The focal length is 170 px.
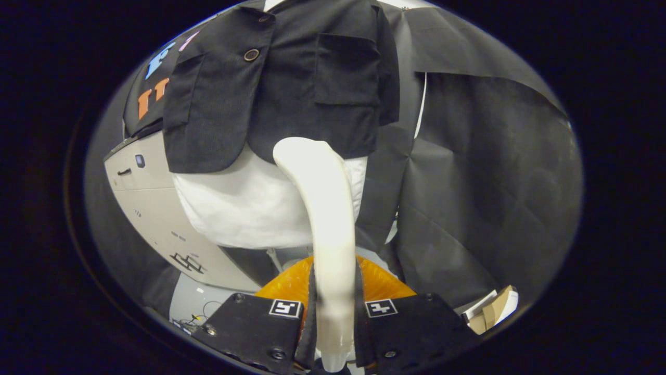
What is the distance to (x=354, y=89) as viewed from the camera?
18.9 centimetres

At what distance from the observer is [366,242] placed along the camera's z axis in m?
1.138

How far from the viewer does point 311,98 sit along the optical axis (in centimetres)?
18.3

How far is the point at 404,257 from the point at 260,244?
2.912 ft

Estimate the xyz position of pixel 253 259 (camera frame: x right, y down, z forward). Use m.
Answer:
(-0.333, 0.314, 0.545)

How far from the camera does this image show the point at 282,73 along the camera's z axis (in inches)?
6.09

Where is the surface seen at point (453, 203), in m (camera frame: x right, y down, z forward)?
(0.499, 0.068, 0.591)

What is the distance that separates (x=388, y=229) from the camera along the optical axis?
100.4 cm

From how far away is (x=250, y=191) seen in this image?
0.685 feet

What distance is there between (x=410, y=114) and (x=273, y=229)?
76.4cm

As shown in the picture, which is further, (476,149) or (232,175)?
(476,149)

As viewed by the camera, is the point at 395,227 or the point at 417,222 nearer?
the point at 417,222

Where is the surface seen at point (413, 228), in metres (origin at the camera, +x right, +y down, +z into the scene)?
(0.406, 0.236, 0.806)

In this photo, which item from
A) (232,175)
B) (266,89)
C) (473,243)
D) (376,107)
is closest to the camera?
(266,89)

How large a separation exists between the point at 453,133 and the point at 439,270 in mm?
746

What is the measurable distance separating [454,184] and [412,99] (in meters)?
0.478

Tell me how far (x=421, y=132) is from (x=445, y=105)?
212 mm

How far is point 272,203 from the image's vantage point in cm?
22.5

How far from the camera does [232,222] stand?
22.0cm

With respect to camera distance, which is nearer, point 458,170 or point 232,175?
point 232,175

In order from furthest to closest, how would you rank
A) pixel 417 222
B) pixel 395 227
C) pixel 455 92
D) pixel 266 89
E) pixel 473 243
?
1. pixel 395 227
2. pixel 417 222
3. pixel 473 243
4. pixel 455 92
5. pixel 266 89

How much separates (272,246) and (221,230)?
96mm

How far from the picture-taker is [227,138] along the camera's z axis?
0.547ft
